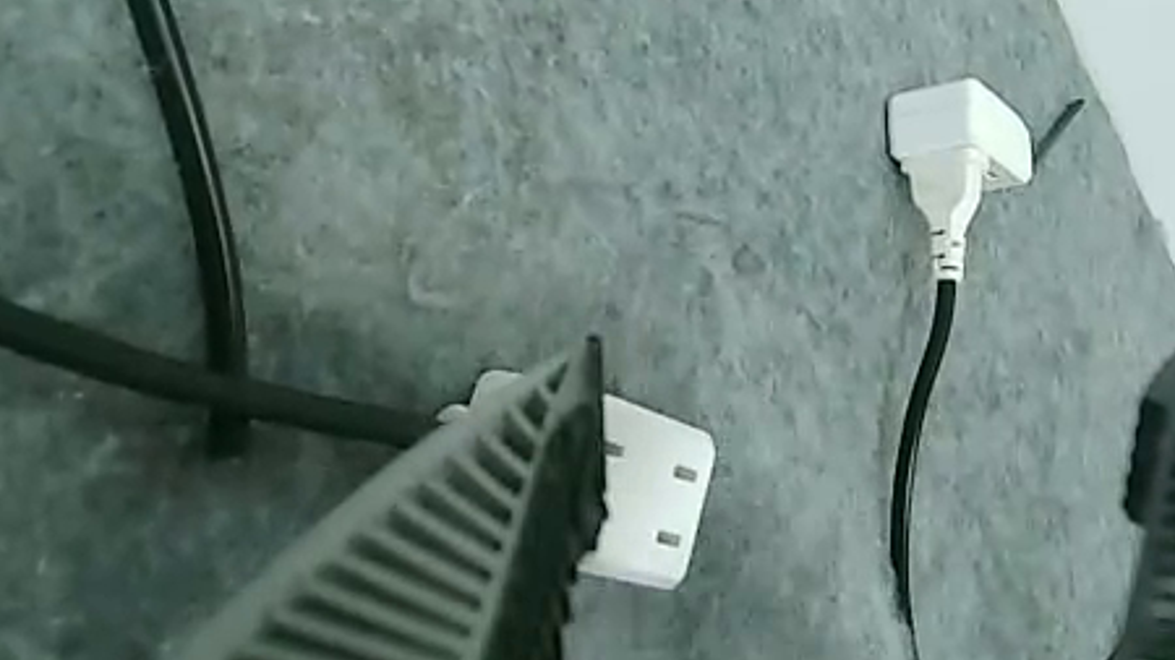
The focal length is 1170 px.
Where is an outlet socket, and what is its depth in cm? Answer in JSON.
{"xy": [641, 496], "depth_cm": 20.8}
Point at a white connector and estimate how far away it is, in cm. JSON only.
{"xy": [959, 139], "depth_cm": 33.8}
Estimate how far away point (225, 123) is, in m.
0.173
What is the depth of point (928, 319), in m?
0.358
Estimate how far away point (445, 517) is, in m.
0.093
